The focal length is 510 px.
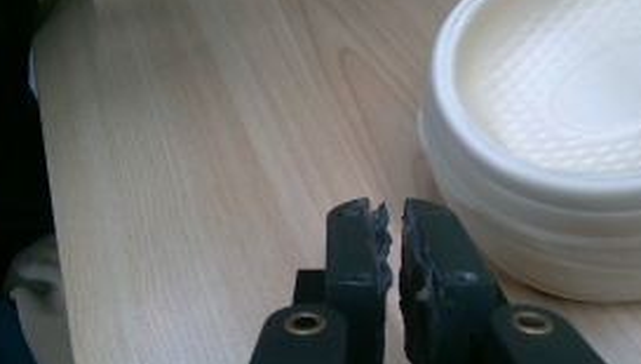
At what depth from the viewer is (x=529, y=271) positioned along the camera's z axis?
0.420 ft

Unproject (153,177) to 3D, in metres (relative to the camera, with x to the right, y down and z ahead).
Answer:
(-0.062, -0.001, 0.195)

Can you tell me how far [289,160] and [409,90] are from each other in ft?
0.16

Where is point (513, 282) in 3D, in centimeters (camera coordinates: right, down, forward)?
(4.9, 2.6, 12.7)

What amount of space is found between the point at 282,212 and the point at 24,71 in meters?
0.17

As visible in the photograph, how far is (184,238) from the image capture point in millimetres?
175

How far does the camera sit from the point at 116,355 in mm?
160

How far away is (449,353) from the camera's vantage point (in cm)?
7.1

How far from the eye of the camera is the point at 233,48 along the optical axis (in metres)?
0.22

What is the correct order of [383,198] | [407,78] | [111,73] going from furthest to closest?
1. [111,73]
2. [407,78]
3. [383,198]

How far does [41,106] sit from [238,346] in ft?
0.52

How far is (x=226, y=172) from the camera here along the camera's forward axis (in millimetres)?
185

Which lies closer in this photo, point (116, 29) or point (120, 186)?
point (120, 186)

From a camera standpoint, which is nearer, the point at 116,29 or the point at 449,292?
the point at 449,292

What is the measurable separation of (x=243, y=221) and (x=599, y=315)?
4.32 inches

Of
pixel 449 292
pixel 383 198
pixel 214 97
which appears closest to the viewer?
pixel 449 292

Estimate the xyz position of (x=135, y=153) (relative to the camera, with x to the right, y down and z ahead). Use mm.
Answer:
(-72, -11, 204)

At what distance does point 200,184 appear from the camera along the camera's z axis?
18.6cm

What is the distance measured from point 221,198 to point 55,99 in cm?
11.2

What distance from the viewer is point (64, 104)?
23.4cm

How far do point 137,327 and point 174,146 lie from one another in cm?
7.0

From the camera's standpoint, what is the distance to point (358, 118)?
0.18 m
